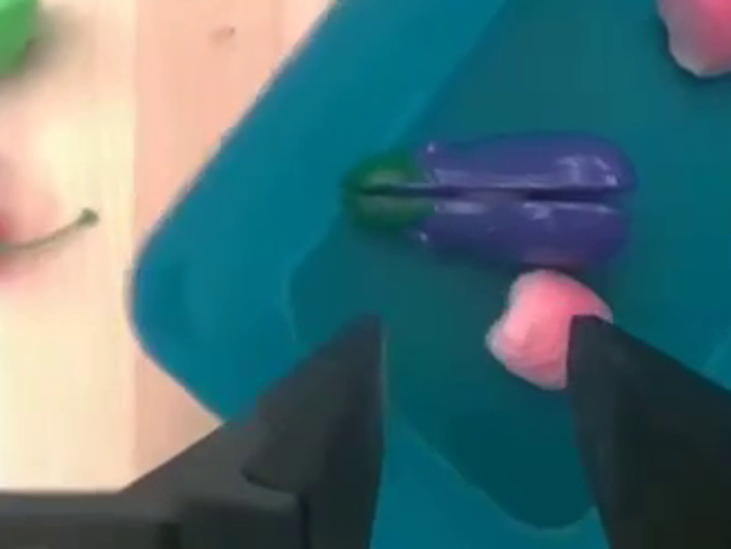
Q1. Using depth, how far is the spot at pixel (268, 30) from the purple eggplant located at (515, 197)? Roughly is fine. Reply in plain English.
A1. 4 inches or so.

Q2. Distance between the spot at pixel (108, 320) and the spot at pixel (388, 181) please
Roughly is fine. Reply in plain English.
A2. Close to 4 inches.

Q3. What is the direct line distance between the spot at pixel (582, 206) and the spot at pixel (322, 83)? Roughly is fine. Reply in plain English.
A3. It comes to 3 inches.

Q4. distance from camera to the purple eggplant located at (515, 197)? Roughly is fine. Reply in plain English.
A4. I'd estimate 7 inches.

Q5. How far away from the viewer does the spot at pixel (582, 206) sit? Roughly is fine. Reply in plain English.
A5. The spot at pixel (582, 206) sits about 7 inches away.

